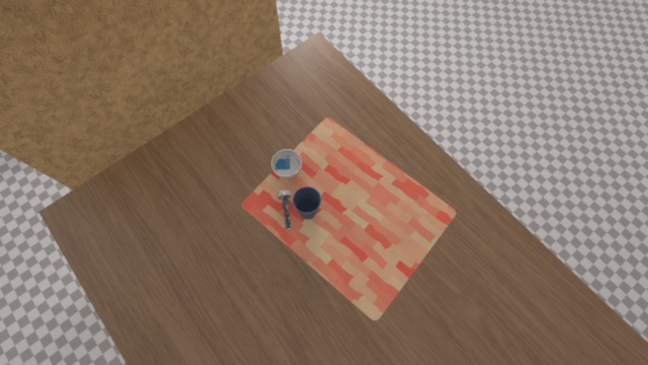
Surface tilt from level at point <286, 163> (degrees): 0
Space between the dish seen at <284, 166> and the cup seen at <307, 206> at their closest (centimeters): 5.5
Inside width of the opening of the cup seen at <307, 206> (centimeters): 4.8
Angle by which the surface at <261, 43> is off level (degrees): 90
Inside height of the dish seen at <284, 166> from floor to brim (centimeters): 2.1
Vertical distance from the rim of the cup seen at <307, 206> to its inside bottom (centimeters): 6.9
